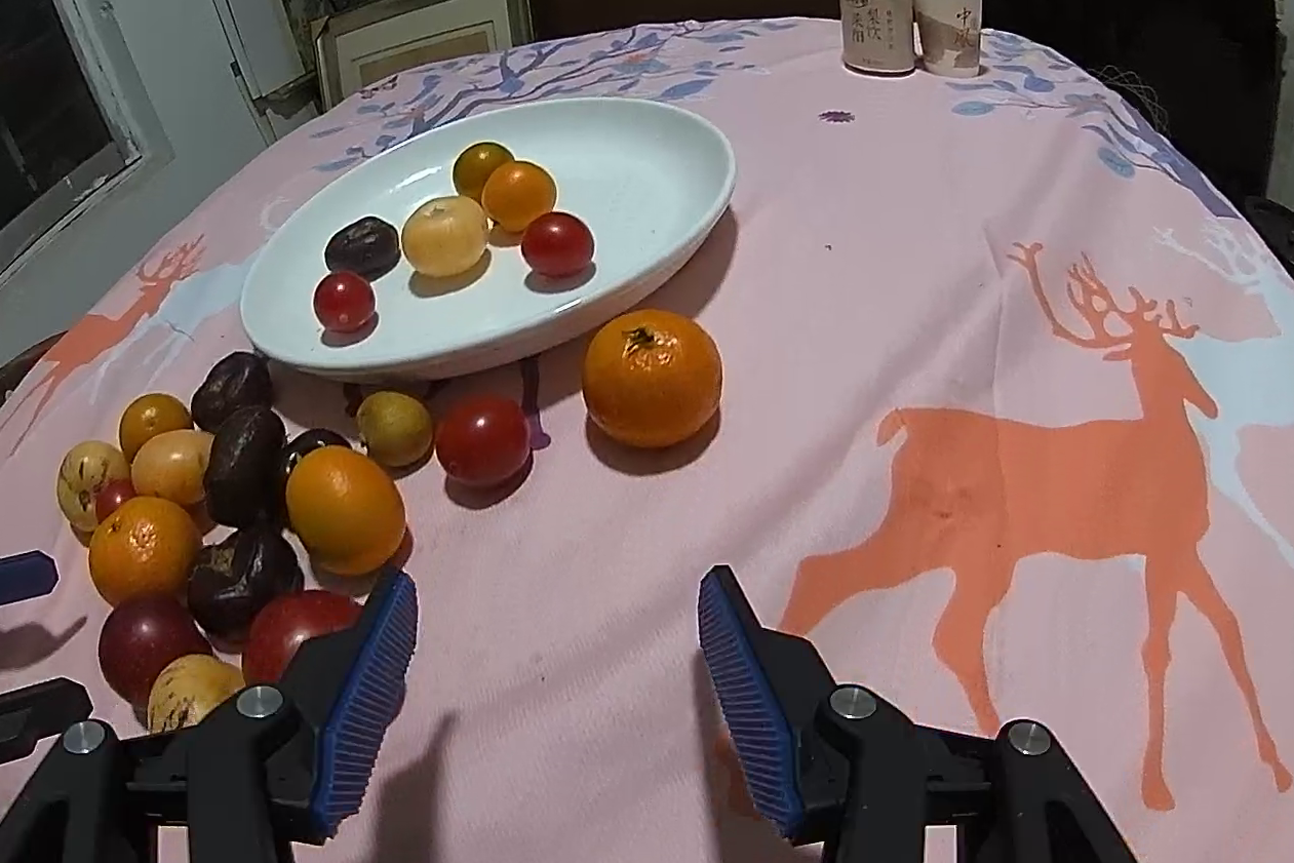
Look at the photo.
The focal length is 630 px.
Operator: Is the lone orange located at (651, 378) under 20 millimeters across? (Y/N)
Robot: N.
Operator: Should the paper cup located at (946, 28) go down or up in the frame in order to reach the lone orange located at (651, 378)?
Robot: Down.
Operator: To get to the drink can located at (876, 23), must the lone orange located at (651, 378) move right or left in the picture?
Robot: Right.
